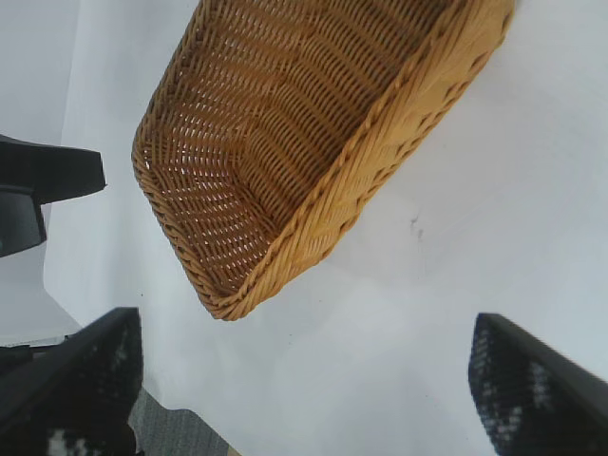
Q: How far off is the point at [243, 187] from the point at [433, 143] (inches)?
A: Around 7 inches
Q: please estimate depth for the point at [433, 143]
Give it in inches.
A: Around 12 inches
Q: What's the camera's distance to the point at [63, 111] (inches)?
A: Around 26 inches
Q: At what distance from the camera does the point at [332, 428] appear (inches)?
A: Around 13 inches
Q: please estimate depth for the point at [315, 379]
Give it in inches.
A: Around 14 inches
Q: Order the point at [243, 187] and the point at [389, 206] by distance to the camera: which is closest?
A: The point at [389, 206]
